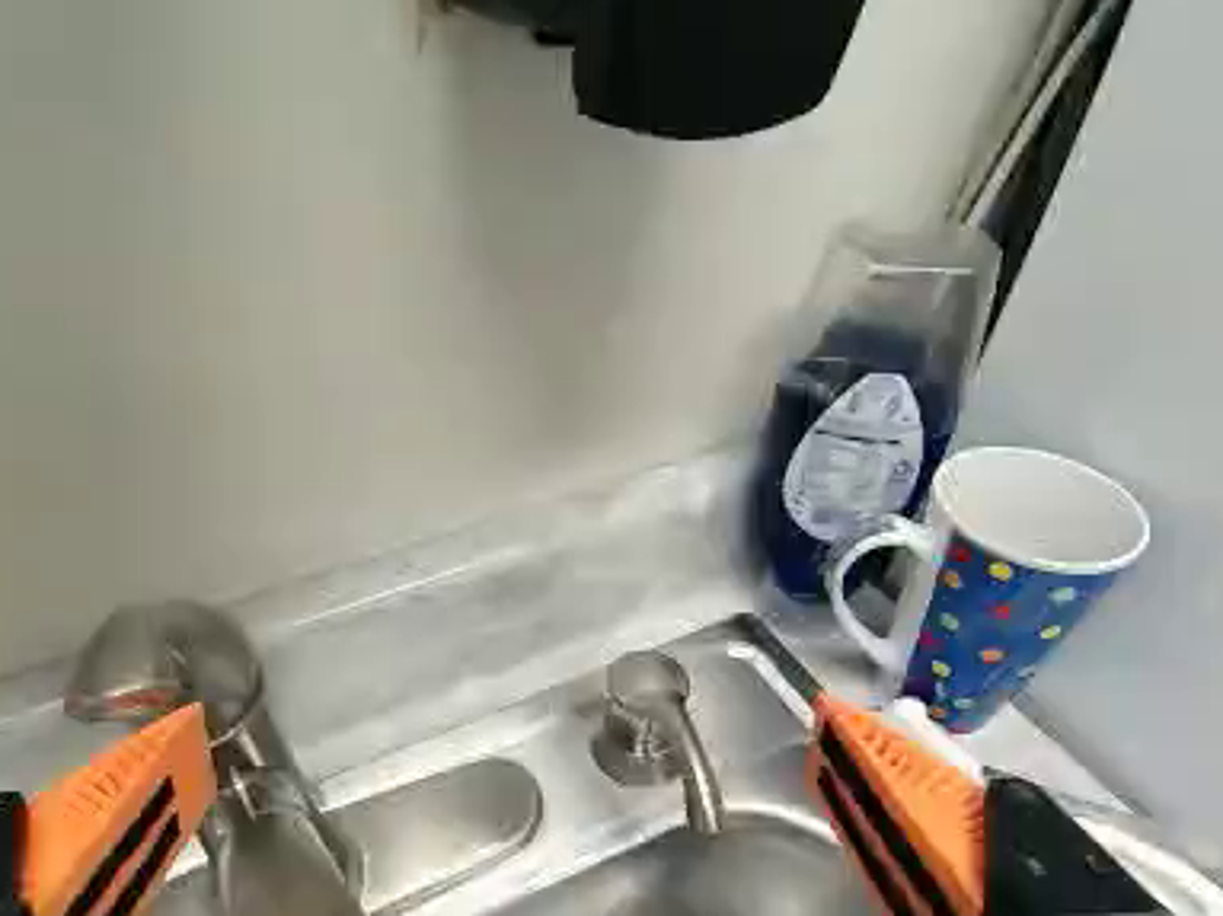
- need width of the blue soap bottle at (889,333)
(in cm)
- 8.6cm.
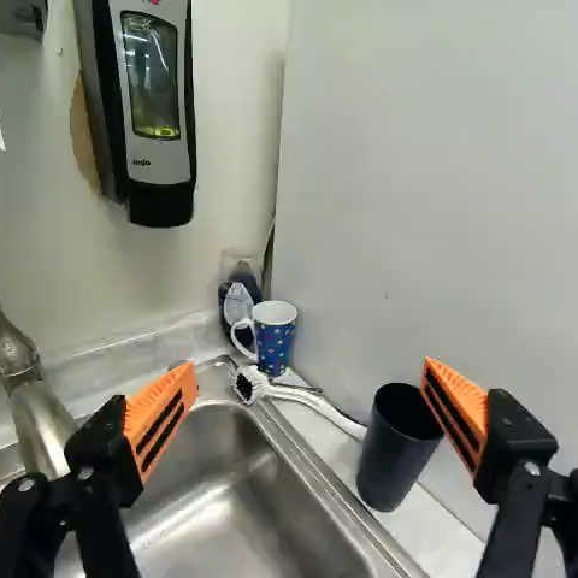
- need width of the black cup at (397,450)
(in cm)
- 8.0cm.
